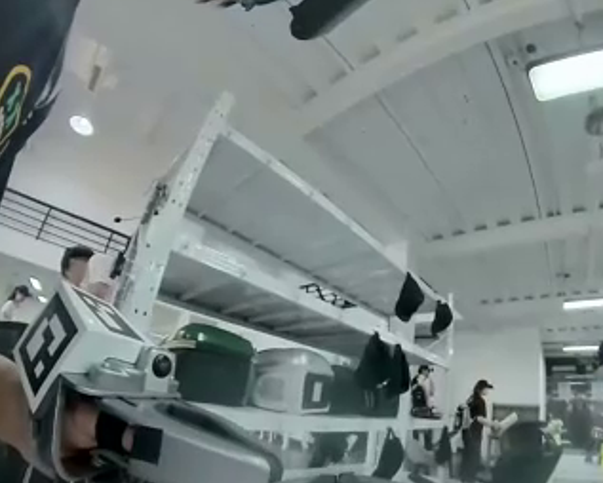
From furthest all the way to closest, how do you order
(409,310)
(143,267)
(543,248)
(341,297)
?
(543,248) → (341,297) → (409,310) → (143,267)

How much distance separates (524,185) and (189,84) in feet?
8.575

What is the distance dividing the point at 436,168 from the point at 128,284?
86.36 inches

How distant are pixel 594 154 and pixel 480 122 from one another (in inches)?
34.85

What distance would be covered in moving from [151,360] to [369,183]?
2527 millimetres

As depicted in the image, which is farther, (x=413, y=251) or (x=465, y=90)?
(x=413, y=251)

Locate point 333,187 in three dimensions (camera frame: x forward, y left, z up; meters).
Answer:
(2.491, -0.264, 0.460)

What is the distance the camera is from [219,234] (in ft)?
4.993

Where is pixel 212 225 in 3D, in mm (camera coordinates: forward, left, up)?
(1497, 450, 91)

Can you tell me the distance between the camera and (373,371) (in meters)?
1.084

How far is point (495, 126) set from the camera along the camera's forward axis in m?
1.726

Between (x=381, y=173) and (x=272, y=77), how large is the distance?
111.0 cm

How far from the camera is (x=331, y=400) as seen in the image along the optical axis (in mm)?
1147

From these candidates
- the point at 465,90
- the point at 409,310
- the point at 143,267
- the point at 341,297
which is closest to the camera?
the point at 143,267

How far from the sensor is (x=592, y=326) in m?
3.486

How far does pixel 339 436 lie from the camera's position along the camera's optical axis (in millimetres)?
2124

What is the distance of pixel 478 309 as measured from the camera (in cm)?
390.9

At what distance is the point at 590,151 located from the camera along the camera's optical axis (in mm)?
1516

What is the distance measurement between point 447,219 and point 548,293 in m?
2.320

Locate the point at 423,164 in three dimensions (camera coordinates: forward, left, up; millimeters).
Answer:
(2210, -929, 643)

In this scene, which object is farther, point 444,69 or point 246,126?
point 246,126

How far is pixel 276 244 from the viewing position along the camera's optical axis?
1576 millimetres
